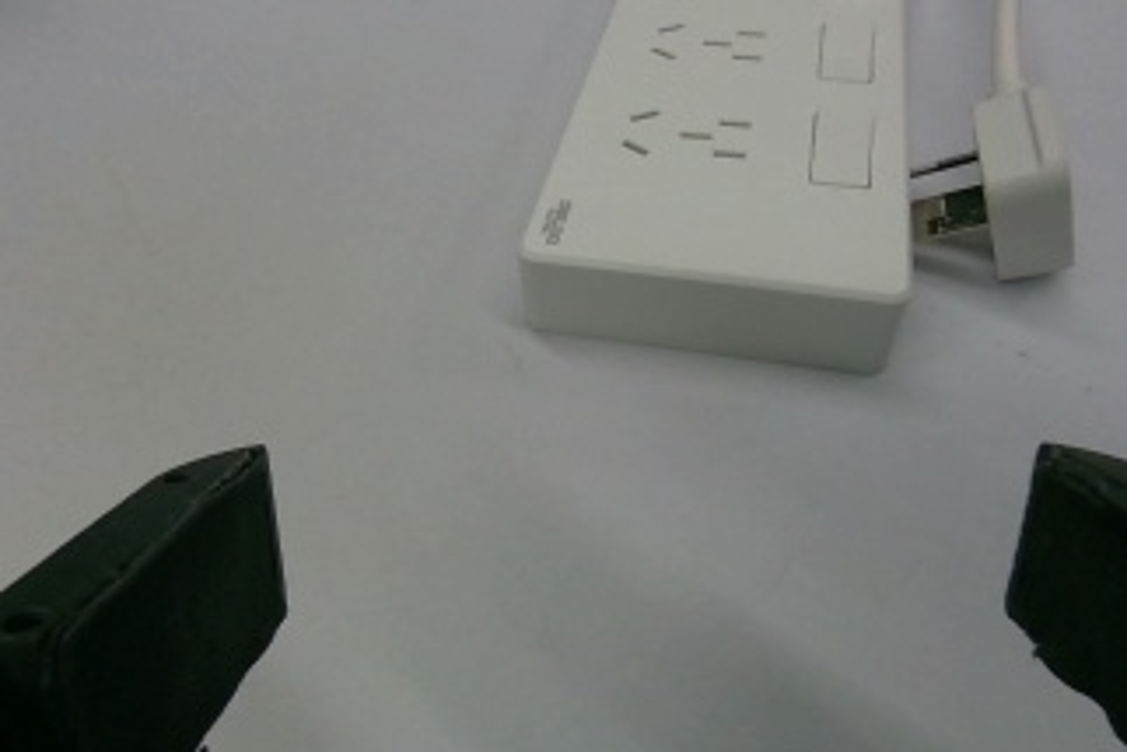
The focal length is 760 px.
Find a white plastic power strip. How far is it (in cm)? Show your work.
Position in the image: (715, 243)
Edge pixels: (547, 187), (904, 187)
Size in pixels = 904 - 547 = 357 px
Actual size ~ 8.4 cm
Depth = focal length * actual size / size in pixels = 760 * 8.4 / 357 = 17.9 cm
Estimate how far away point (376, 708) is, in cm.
13.9
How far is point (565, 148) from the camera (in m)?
0.19
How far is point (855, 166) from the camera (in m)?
0.18
